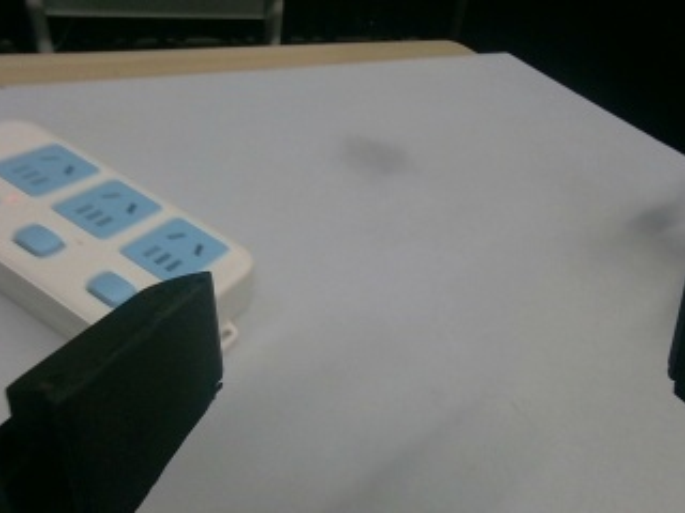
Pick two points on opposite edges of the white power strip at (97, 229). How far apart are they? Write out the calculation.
Actual size: about 7.7 cm
Endpoints: (43, 319), (127, 180)
Size in the image = sqrt((127 - 43)^2 + (319 - 180)^2) = 162 px
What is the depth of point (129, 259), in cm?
20.1
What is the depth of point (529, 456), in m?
0.22
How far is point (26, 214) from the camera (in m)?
0.20
